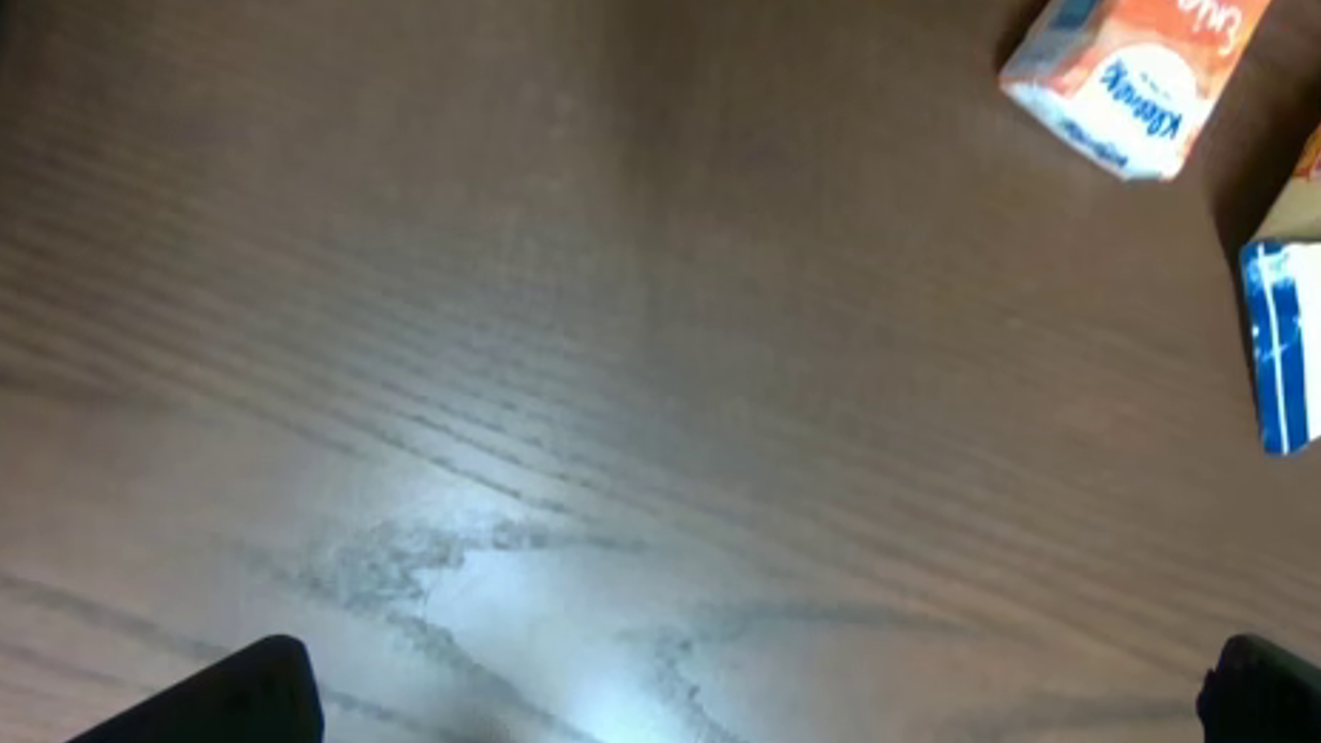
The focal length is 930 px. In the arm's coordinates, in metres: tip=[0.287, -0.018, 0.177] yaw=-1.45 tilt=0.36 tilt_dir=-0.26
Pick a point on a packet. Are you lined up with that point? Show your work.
Packet: at (1123, 64)
Where the gripper would land: (662, 401)
Error right in the picture: about 0.120 m
Error up in the picture: about 0.096 m
Picture right, in the arm's axes = (cos(yaw), sin(yaw)) = (cos(-1.45), sin(-1.45)) = (0.121, -0.993)
Picture up, in the arm's axes = (-sin(yaw), cos(yaw)) = (0.993, 0.121)
Move = error right * picture right + error up * picture up = 0.120 * (0.121, -0.993) + 0.096 * (0.993, 0.121) = (0.110, -0.108) m
New position = tip + move = (0.287, -0.018) + (0.110, -0.108) = (0.397, -0.126) m
Length of the move = sqrt(0.110^2 + (-0.108)^2) = 0.154 m
Lined up (within 0.02 m)? 0.154 >= 0.02, so no
